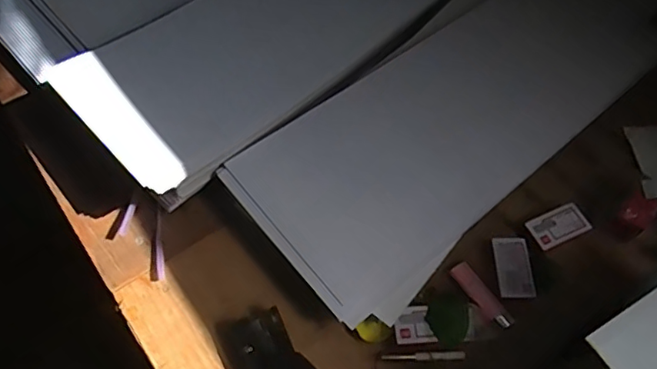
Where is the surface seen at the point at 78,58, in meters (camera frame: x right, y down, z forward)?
(-0.292, -0.148, 0.648)

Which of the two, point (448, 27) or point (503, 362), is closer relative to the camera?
point (503, 362)

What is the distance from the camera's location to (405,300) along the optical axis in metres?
0.557

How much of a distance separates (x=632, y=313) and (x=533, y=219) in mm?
222

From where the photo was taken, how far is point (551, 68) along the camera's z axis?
74.4 cm

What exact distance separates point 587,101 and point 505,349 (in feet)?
1.112

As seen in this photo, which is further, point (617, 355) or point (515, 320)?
point (515, 320)

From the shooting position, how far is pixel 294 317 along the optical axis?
57.6 centimetres

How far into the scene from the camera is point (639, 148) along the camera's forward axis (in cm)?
67.4

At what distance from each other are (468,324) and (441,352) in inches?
1.60

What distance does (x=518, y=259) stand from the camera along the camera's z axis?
0.599m

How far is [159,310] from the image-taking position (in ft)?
1.906

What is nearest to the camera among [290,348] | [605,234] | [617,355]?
[617,355]

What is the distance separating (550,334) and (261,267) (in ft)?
1.009

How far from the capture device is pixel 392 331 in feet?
1.823

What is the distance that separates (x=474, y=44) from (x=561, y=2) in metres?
0.180

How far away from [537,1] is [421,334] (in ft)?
1.799

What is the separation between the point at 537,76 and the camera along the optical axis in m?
0.728

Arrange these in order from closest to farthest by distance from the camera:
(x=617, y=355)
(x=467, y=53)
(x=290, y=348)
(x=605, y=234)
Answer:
(x=617, y=355)
(x=290, y=348)
(x=605, y=234)
(x=467, y=53)

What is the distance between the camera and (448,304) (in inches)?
22.42

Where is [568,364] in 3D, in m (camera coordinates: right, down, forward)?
(0.238, 0.179, 0.548)

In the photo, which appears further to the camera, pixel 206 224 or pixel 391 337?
pixel 206 224

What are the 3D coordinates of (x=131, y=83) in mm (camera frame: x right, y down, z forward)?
(-296, -153, 834)
